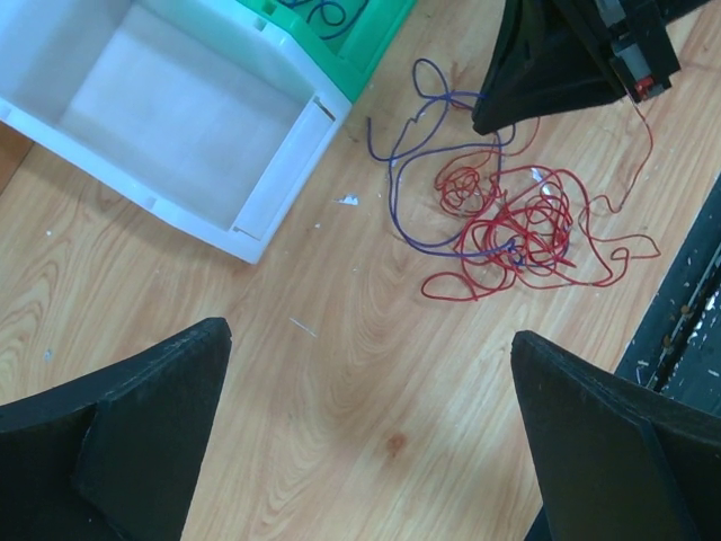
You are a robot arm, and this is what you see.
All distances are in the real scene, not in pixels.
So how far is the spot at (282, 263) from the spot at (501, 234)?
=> 6.1 inches.
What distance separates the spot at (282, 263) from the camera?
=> 13.4 inches.
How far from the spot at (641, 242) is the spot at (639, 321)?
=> 2.2 inches.
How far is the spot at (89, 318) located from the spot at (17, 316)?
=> 1.9 inches.
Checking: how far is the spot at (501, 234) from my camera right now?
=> 13.5 inches.
